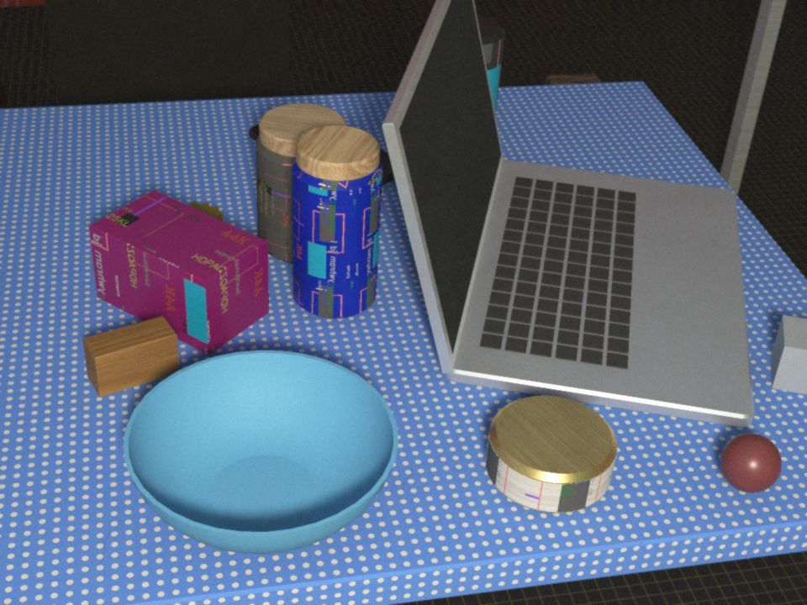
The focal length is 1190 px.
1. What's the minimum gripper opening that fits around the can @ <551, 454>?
8.2 centimetres
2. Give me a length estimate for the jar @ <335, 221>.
My estimate is 14.9 centimetres.
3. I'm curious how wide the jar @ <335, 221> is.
Maybe 6.5 centimetres.
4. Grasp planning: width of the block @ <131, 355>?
My estimate is 4.3 centimetres.
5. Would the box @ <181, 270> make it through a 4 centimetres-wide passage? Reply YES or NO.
NO
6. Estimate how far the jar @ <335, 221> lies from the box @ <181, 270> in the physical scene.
Just about 11.8 centimetres.
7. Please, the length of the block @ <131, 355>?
Estimated 6.5 centimetres.
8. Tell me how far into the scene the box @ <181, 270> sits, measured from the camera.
Around 86.2 centimetres.
